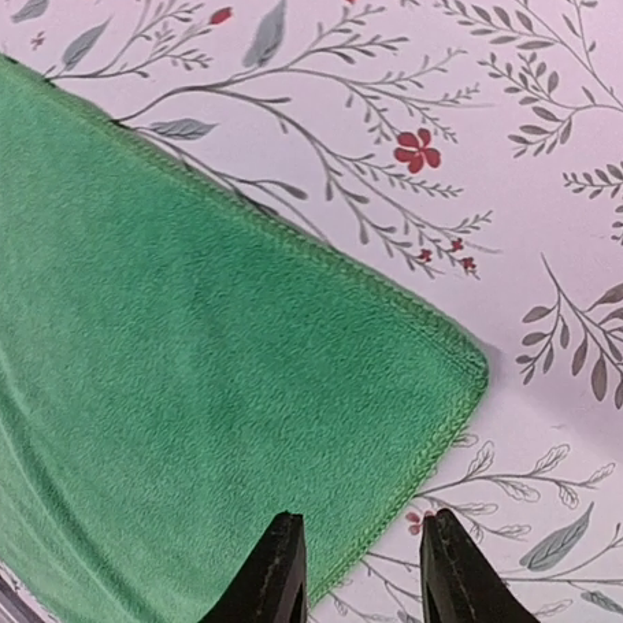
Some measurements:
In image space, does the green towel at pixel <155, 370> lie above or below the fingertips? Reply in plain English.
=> The green towel at pixel <155, 370> appears above the fingertips in the 2D image.
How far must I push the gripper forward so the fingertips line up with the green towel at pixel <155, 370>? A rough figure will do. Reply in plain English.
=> 0.08 m or so.
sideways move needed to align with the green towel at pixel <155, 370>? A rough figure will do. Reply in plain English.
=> Roughly 0.08 m to the left.
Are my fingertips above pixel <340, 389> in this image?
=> No.
